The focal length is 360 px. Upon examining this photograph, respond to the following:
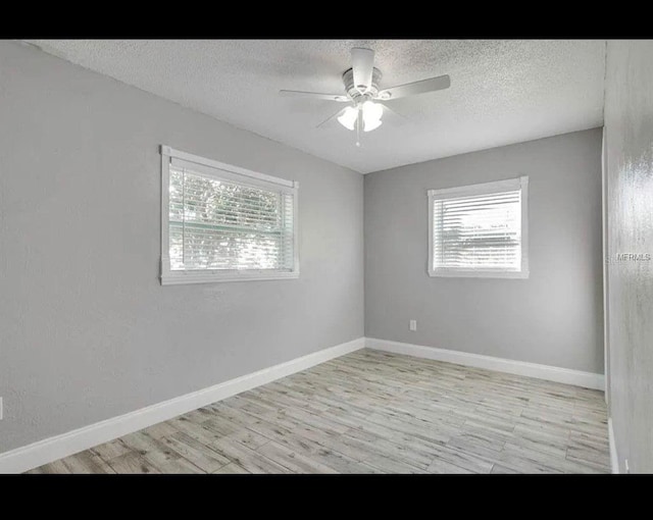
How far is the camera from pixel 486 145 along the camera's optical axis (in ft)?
12.3

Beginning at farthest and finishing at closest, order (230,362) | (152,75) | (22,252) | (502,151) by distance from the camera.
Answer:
(502,151), (230,362), (152,75), (22,252)

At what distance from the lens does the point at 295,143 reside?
3707mm

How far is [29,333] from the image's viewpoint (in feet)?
6.63

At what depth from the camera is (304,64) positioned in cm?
224

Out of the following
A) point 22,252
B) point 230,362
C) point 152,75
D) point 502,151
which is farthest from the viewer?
point 502,151

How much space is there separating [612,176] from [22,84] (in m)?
3.22

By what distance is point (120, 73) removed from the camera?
2.36 meters

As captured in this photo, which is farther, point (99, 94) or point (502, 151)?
point (502, 151)

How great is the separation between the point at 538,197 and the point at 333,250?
88.0 inches

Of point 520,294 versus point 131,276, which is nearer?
point 131,276

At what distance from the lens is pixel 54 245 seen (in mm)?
2125

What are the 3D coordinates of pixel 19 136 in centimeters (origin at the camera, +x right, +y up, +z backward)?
(-173, 70, -201)

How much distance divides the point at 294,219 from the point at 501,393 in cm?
256

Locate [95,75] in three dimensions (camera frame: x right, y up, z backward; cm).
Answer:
(-151, 120, -233)

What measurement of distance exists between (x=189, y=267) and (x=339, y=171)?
2356 millimetres

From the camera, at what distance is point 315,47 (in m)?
2.04

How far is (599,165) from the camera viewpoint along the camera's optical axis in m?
3.23

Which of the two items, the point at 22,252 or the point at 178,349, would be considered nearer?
the point at 22,252

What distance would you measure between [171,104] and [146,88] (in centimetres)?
23

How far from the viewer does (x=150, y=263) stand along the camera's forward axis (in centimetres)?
260

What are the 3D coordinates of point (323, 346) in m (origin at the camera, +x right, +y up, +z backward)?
(-0.03, -1.01, -4.19)

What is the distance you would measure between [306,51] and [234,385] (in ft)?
8.72
